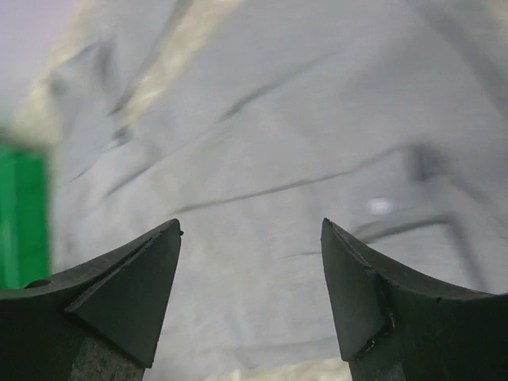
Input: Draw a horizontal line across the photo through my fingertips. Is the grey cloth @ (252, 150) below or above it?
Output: above
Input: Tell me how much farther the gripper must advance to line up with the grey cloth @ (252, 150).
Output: approximately 5.6 inches
